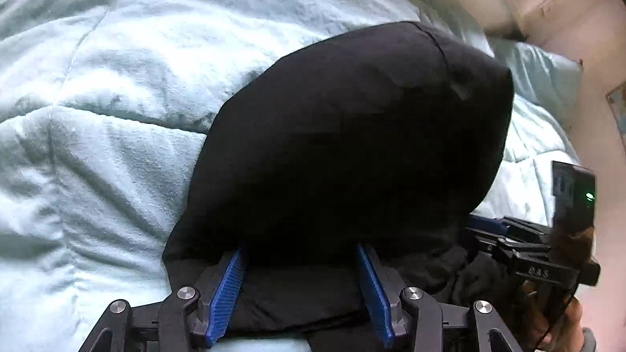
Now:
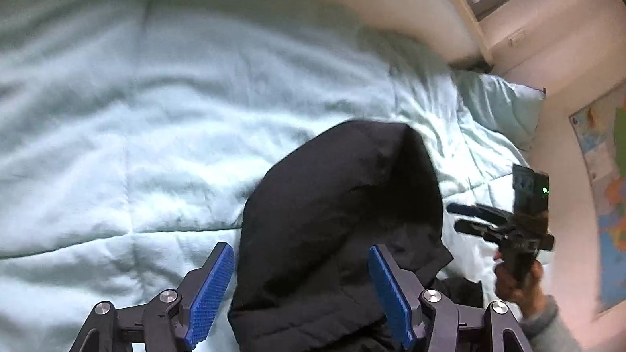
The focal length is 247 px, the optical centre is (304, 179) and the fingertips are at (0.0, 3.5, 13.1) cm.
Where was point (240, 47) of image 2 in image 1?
out of view
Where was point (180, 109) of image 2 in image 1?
[162, 4]
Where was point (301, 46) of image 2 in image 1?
out of view
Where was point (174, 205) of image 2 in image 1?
[117, 82]
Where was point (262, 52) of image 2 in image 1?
out of view
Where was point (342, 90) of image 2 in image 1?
[365, 16]
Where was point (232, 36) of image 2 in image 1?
out of view
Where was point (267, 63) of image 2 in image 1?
out of view
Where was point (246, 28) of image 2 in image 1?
out of view
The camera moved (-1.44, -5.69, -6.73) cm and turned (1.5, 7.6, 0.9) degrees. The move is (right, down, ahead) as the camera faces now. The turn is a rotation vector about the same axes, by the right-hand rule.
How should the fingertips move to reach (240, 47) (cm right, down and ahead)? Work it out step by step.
Match in image 1: out of view, so can't triangulate
Estimated depth ≈ 21.5 cm
Right of the camera ≈ -6.4 cm
Down from the camera ≈ -13.1 cm
Offset = (right, down, depth) - fingertips = (-6.4, -13.1, 21.5) - (0.0, 3.5, 13.1) = (-6.4, -16.6, 8.4) cm
Is that point where the fingertips would close? no
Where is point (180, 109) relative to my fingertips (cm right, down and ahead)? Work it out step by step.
Match in image 1: (162, 4)
Lens distortion: too large to triangulate
Estimated depth ≈ 16.6 cm
Right of the camera ≈ -9.4 cm
Down from the camera ≈ -5.3 cm
Offset = (right, down, depth) - fingertips = (-9.4, -5.3, 16.6) - (0.0, 3.5, 13.1) = (-9.4, -8.8, 3.5) cm
Is that point where the fingertips would close? no
